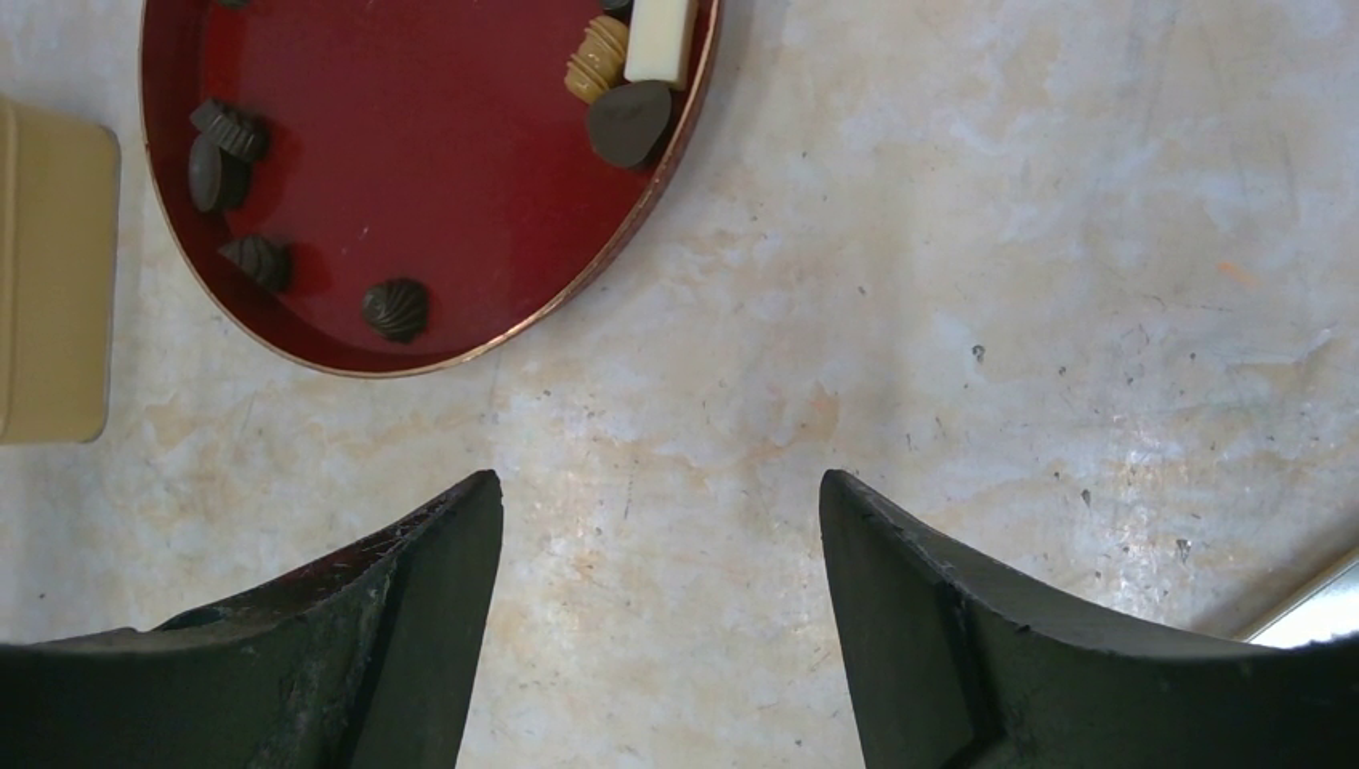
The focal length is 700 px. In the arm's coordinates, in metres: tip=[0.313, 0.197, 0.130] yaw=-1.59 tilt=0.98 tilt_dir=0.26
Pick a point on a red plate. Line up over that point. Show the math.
Red plate: pixel (436, 183)
Where the gripper would land: (781, 463)
Offset right in the image ≈ -0.152 m
Offset up in the image ≈ 0.120 m
Image right, in the arm's axes = (cos(yaw), sin(yaw)) = (cos(-1.59), sin(-1.59)) = (-0.019, -1.000)
Image up, in the arm's axes = (-sin(yaw), cos(yaw)) = (1.000, -0.019)
Move = offset right × image right + offset up × image up = -0.152 × (-0.019, -1.000) + 0.120 × (1.000, -0.019) = (0.123, 0.150) m
New position = tip + move = (0.313, 0.197) + (0.123, 0.150) = (0.436, 0.347) m
Distance to move = √(0.123² + 0.150²) = 0.194 m
Already lined up (within 0.02 m)? 0.194 ≥ 0.02, so no
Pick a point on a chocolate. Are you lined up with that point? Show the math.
Chocolate: pixel (398, 297)
Where the gripper would land: (781, 463)
Offset right in the image ≈ -0.162 m
Offset up in the image ≈ 0.068 m
Image right, in the arm's axes = (cos(yaw), sin(yaw)) = (cos(-1.59), sin(-1.59)) = (-0.019, -1.000)
Image up, in the arm's axes = (-sin(yaw), cos(yaw)) = (1.000, -0.019)
Move = offset right × image right + offset up × image up = -0.162 × (-0.019, -1.000) + 0.068 × (1.000, -0.019) = (0.071, 0.161) m
New position = tip + move = (0.313, 0.197) + (0.071, 0.161) = (0.384, 0.358) m
Distance to move = √(0.071² + 0.161²) = 0.176 m
Lined up (within 0.02 m)? 0.176 ≥ 0.02, so no
